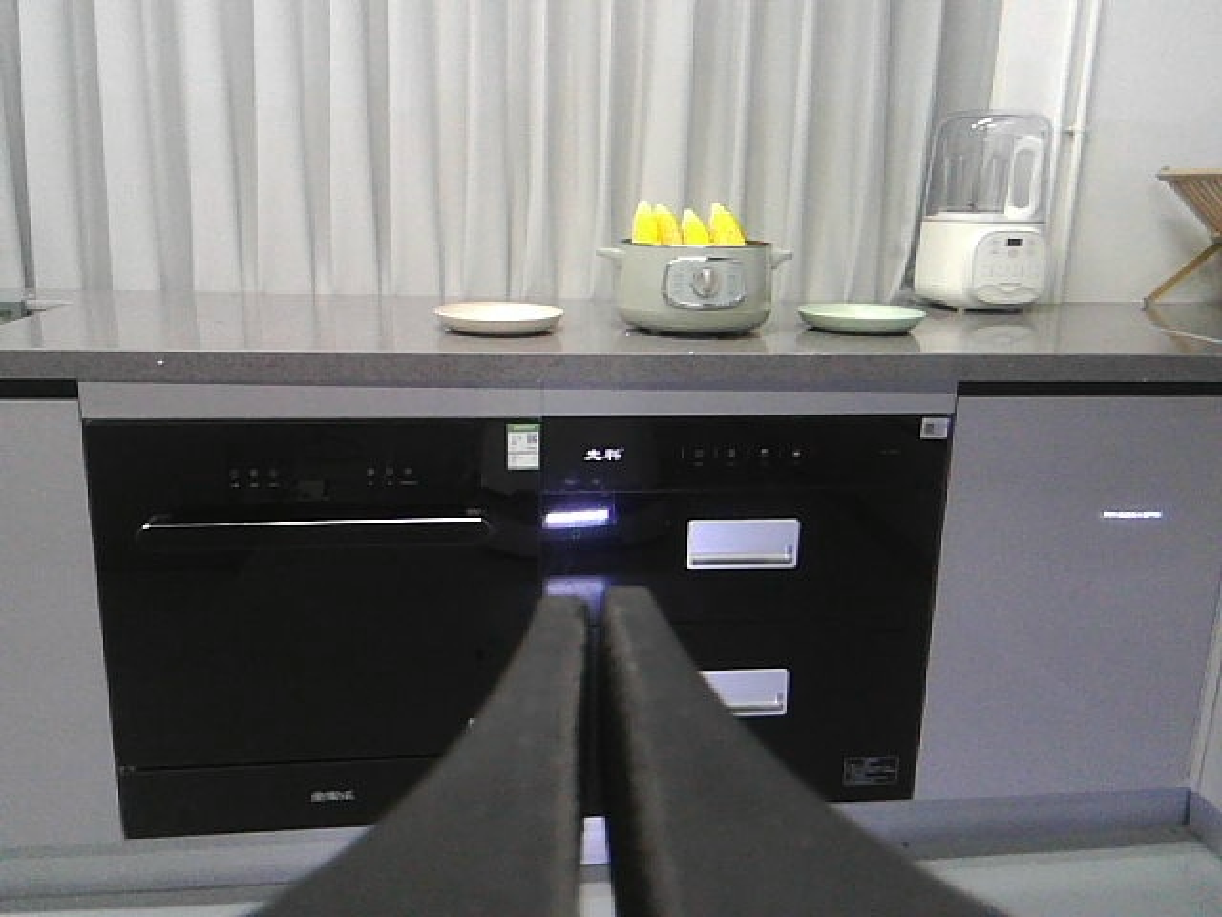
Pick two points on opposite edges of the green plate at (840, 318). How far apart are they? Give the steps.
Actual size: about 18.1 cm
Endpoints: (798, 316), (920, 322)
Size in the image = sqrt((920 - 798)^2 + (322 - 316)^2) = 122 px
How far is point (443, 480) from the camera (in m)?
1.279
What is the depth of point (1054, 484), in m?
1.373
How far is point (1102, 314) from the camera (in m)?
1.772
